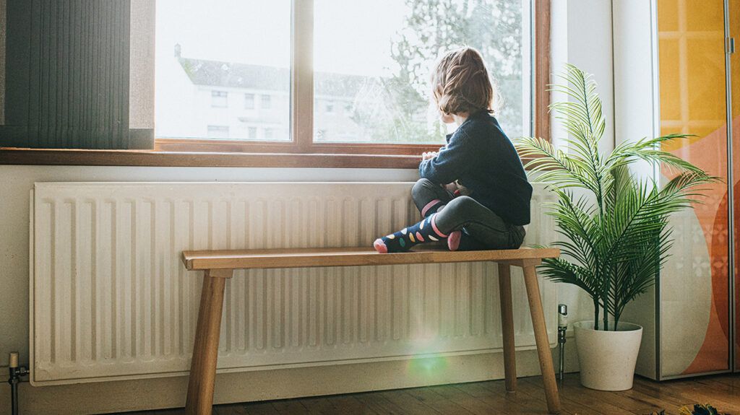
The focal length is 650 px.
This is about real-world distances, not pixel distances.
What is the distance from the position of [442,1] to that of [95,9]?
4.48ft

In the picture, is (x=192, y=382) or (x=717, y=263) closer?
(x=192, y=382)

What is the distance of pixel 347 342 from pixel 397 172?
688 millimetres

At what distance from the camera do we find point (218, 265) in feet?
5.85

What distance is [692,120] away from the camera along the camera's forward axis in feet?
8.71

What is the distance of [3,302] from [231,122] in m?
0.98

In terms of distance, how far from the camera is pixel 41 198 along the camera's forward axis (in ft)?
6.59

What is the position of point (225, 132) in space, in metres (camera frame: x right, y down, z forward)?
(-0.54, -0.28, 2.43)

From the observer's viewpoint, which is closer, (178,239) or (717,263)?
(178,239)

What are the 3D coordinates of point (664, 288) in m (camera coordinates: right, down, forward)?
(1.19, 0.33, 2.63)

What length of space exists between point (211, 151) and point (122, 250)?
51 cm

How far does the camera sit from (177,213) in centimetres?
214

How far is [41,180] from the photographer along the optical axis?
6.98 feet

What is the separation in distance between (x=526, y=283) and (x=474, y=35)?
1155 mm

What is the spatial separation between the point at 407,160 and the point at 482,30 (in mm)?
720

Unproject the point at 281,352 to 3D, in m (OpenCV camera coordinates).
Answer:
(-0.31, 0.51, 2.25)

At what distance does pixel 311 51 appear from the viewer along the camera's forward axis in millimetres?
2502

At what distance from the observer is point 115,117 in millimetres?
2176

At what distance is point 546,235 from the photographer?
8.54 feet

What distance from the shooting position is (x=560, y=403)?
2.32 m
